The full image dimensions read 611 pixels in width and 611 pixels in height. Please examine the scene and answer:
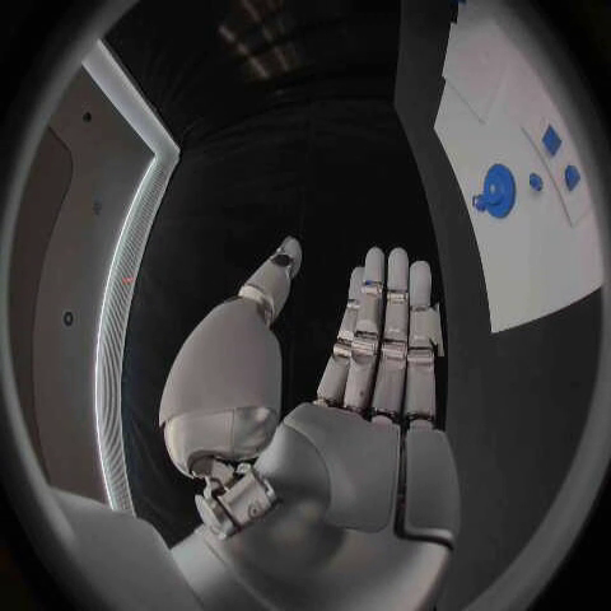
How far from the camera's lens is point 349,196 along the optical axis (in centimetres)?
49.5

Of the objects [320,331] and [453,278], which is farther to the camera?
[320,331]

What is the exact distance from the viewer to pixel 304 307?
468mm

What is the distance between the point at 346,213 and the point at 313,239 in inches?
4.70

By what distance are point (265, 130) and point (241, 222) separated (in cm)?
52.3

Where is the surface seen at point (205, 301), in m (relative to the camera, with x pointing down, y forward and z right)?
(-0.011, 0.584, -0.386)

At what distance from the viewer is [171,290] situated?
0.672 meters

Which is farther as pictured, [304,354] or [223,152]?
[223,152]

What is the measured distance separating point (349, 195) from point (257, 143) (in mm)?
615

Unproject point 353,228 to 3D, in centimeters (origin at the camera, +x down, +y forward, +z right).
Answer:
(-17.4, 46.7, 12.7)

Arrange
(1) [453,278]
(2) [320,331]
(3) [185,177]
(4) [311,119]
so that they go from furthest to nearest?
1. (3) [185,177]
2. (4) [311,119]
3. (2) [320,331]
4. (1) [453,278]

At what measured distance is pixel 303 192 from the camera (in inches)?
21.99

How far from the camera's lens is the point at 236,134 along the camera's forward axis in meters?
0.853

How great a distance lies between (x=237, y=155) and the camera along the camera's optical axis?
2.525 ft

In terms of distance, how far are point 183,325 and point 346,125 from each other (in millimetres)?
948

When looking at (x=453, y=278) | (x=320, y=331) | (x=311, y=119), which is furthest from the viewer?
(x=311, y=119)

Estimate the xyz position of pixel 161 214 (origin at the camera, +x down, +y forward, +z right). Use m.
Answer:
(-0.544, 0.957, -1.110)

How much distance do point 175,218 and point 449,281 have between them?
4.318ft

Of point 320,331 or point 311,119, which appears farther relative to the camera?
point 311,119

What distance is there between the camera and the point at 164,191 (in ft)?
3.479

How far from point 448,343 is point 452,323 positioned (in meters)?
0.038

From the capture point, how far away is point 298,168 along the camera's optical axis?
597 mm

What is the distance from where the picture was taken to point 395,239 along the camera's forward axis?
0.416m
